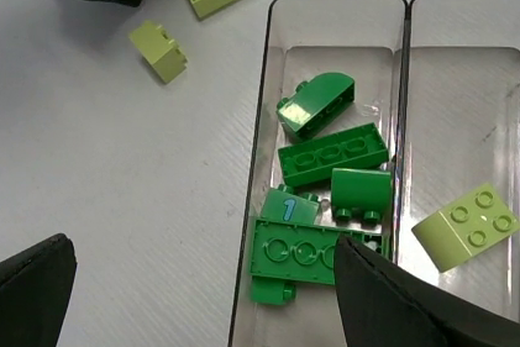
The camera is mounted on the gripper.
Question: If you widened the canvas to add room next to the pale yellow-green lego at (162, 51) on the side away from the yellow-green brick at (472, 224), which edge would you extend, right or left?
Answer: left

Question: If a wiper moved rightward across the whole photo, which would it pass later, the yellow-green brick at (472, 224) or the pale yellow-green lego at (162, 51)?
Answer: the yellow-green brick

